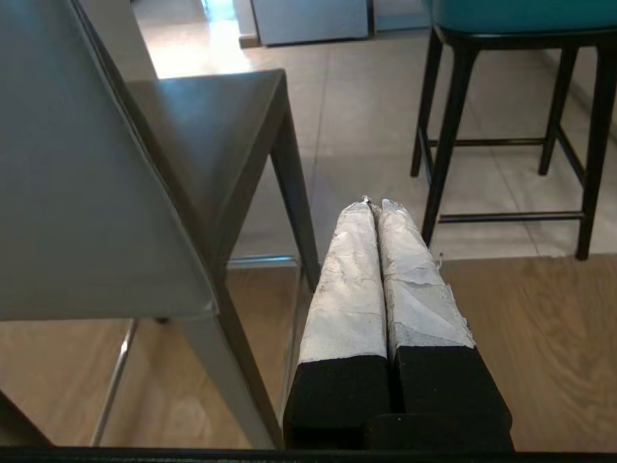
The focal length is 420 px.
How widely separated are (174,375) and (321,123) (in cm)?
113.5

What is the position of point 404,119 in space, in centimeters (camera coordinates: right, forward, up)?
(38.1, 164.1, 44.2)

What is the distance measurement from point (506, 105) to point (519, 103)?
0.052 m

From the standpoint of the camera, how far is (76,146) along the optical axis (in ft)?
0.797

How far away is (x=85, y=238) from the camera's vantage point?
0.951ft

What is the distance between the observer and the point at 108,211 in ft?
0.895

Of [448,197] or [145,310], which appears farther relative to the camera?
[448,197]

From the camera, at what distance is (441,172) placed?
0.930 meters

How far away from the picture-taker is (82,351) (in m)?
1.009

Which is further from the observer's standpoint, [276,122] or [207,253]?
[276,122]

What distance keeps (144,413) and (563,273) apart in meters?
1.004

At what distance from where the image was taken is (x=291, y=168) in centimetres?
70.3

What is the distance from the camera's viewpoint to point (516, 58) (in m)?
1.928

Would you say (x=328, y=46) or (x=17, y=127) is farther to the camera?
(x=328, y=46)

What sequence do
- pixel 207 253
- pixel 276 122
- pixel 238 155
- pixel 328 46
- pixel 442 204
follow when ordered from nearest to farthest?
1. pixel 207 253
2. pixel 238 155
3. pixel 276 122
4. pixel 442 204
5. pixel 328 46

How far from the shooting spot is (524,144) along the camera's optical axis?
1.195m

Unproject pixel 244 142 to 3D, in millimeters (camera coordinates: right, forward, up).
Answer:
(-68, 454, 95)

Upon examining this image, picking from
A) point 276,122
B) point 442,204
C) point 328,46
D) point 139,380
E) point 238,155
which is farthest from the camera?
point 328,46

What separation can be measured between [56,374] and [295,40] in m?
2.083

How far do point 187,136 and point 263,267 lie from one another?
686 millimetres

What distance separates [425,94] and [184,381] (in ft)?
3.104

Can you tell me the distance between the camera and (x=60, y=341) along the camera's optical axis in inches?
40.96

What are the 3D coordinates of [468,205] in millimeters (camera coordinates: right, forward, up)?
(473, 1214, 78)
